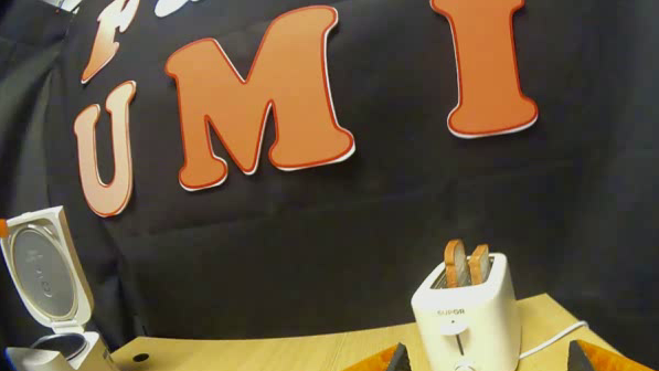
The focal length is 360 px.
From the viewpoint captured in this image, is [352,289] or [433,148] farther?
[352,289]

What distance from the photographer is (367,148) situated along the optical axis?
0.585 metres

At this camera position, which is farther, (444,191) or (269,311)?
(269,311)

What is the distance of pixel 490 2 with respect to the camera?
0.497 meters

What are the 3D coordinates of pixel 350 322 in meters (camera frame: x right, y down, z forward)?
(0.023, 0.310, 0.672)

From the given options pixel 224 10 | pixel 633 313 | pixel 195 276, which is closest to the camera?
pixel 633 313

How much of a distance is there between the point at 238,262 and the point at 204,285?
0.422 feet

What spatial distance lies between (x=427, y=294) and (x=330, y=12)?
0.538m

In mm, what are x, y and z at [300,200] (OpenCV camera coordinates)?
(-52, 29, 626)

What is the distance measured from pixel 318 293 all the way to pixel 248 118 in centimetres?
38.3

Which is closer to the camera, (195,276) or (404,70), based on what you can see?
(404,70)

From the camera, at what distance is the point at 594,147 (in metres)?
0.491

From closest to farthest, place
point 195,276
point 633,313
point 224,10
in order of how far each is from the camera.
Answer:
point 633,313, point 224,10, point 195,276

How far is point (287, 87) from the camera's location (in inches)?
23.28

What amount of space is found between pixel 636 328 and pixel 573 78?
56.5 centimetres

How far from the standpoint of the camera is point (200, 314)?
75.3 centimetres

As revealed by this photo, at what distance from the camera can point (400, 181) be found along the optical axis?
0.584m

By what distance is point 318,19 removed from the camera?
57.0 centimetres

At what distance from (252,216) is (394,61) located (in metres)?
0.397

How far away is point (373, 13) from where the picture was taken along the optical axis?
21.64 inches

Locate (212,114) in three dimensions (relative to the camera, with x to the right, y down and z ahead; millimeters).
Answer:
(-232, -144, 634)

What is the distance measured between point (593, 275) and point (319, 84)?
64.3 centimetres

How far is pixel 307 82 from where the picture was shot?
1.912ft
